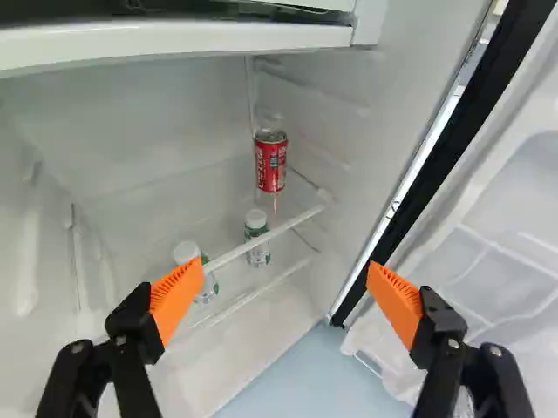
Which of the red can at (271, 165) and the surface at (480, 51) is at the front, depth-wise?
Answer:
the surface at (480, 51)
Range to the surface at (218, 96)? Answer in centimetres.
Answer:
~41.2 centimetres
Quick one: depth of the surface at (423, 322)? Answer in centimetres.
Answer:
~11.2 centimetres
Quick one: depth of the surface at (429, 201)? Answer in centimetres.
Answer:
~27.2 centimetres
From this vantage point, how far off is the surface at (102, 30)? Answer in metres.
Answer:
~0.108 metres
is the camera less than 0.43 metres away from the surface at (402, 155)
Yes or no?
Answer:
yes
